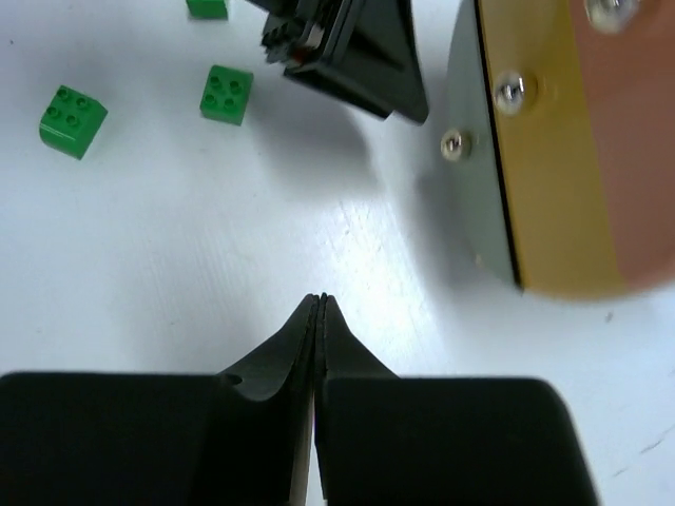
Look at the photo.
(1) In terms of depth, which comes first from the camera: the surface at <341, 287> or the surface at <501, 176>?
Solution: Going with the surface at <501, 176>.
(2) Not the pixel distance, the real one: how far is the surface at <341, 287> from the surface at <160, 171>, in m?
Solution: About 0.178m, straight-line.
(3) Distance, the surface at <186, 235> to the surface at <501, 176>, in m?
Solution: It comes to 0.242m.
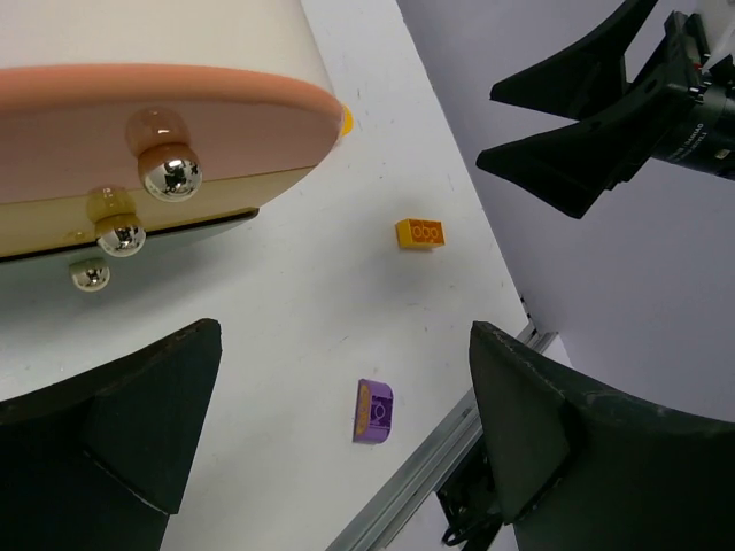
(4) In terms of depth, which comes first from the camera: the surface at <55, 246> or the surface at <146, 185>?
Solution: Going with the surface at <146, 185>.
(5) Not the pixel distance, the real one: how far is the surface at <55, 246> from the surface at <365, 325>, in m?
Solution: About 0.318m, straight-line.
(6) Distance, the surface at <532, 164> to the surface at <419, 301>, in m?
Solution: It comes to 0.287m.
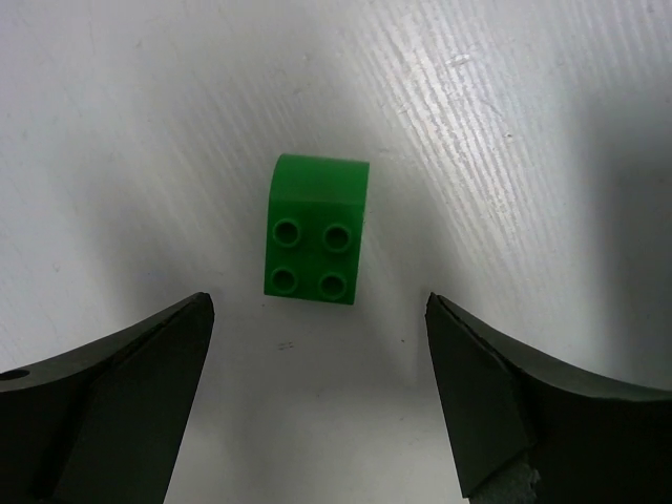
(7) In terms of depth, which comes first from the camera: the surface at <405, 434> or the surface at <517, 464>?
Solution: Going with the surface at <517, 464>.
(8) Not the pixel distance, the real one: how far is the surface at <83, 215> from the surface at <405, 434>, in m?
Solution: About 0.159m, straight-line.
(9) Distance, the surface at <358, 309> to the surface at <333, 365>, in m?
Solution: It comes to 0.027m.
